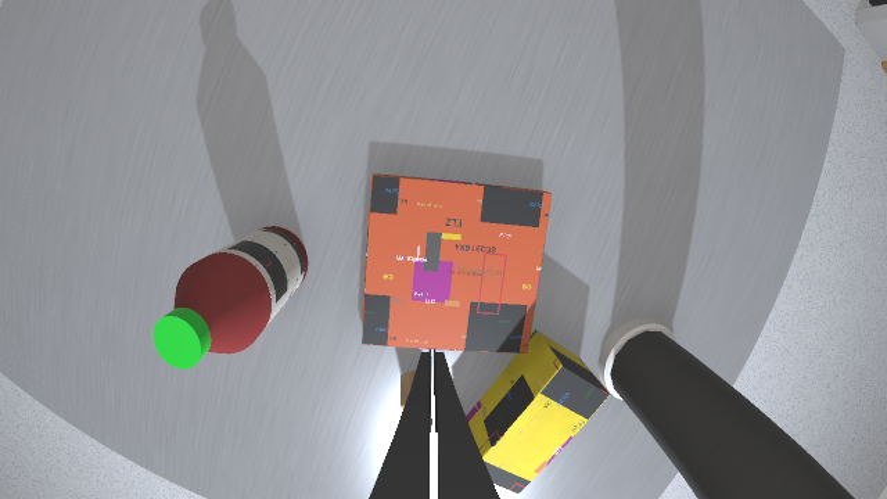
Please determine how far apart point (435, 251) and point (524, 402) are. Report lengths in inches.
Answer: 6
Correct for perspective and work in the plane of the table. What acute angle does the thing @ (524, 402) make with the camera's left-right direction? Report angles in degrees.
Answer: 55
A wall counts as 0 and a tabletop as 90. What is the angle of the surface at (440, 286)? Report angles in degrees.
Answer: 90
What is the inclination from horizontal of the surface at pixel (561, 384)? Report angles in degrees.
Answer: 0
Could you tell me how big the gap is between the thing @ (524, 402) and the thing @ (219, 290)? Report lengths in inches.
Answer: 8
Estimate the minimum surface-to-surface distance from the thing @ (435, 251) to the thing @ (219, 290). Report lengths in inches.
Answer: 2
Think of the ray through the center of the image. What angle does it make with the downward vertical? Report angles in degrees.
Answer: 13
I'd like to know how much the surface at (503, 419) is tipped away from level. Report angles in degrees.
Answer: 89
